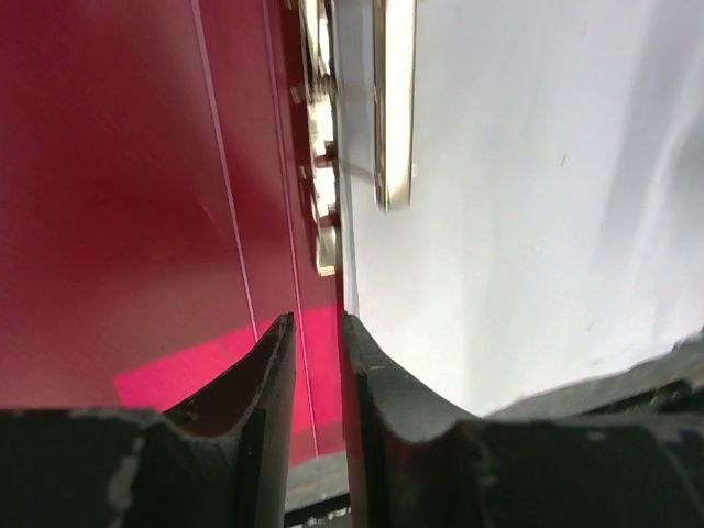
- Depth check: which is nearer the camera, the surface at [227, 179] or the surface at [393, 217]?
- The surface at [227, 179].
- Depth check: which is nearer the camera, the surface at [624, 234] or the surface at [331, 149]?
- The surface at [331, 149].
- Depth check: which is nearer the camera, the surface at [333, 443] or the surface at [355, 156]?
- The surface at [355, 156].
- What depth does the camera see the surface at [547, 301] at? Roughly is fine.
- 24 cm.
- Tell me how far it is between the surface at [547, 301] and the surface at [227, 179]. Roughly is fine.
- 17 cm.
